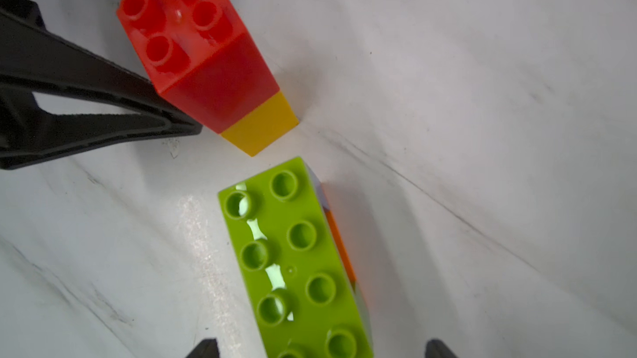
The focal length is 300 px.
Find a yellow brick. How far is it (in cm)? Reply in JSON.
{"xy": [272, 118], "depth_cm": 13.9}
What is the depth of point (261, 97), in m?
0.12
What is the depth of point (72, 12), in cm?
19.2
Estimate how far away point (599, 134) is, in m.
0.14
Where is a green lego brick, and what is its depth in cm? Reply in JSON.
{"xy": [304, 297], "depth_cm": 9.2}
